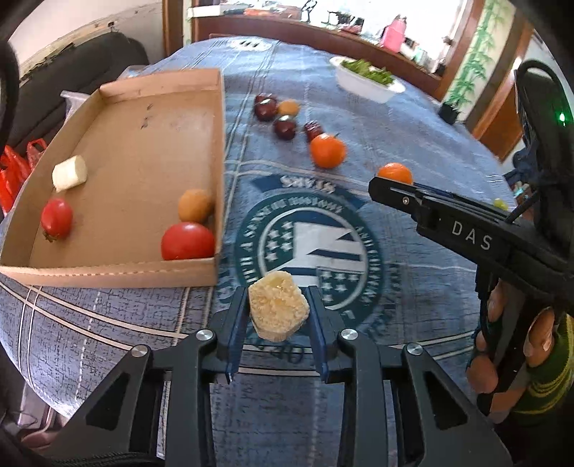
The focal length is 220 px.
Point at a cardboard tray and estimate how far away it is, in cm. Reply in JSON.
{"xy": [148, 137], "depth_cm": 19.5}
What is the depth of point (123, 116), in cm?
21.3
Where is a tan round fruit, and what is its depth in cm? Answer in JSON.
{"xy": [196, 203], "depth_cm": 14.1}
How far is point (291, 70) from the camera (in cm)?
35.8
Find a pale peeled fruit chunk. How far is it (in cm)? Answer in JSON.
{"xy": [280, 308], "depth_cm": 9.9}
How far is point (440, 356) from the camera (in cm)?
12.3
